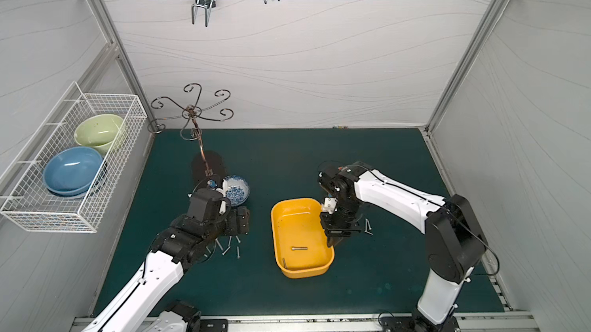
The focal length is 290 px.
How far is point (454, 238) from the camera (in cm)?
48.5
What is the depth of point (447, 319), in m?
0.651
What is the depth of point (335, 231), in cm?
75.2
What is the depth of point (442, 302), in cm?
59.0
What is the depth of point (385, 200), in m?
0.580
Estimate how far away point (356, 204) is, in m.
0.718
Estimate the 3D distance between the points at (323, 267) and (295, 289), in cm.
12.5
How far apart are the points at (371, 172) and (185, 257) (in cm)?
42.2
